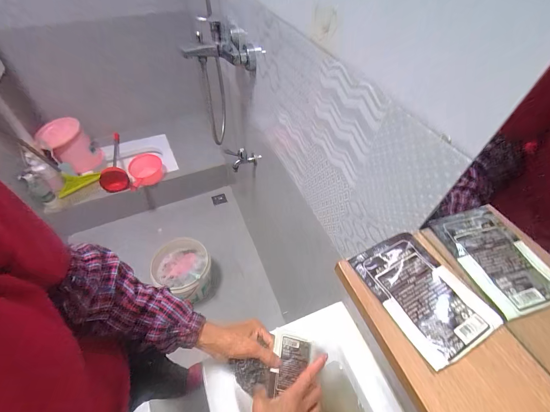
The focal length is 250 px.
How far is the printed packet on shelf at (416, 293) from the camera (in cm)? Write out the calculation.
Opposite edges: (383, 241), (472, 348)
Real size ≈ 12.8 cm
Size in the image = √((472 − 383)² + (348 − 241)²) = 139 px
Depth = focal length × real size / size in the image = 250 × 12.8 / 139 = 23.0 cm
